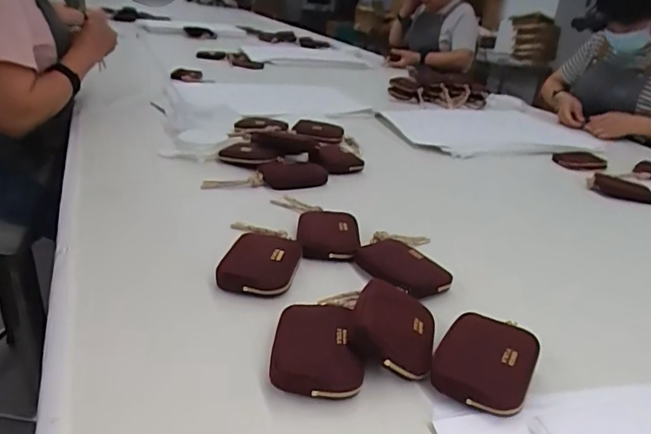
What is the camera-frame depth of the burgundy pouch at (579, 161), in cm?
113.4
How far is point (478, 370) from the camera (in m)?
0.452
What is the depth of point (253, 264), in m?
0.571
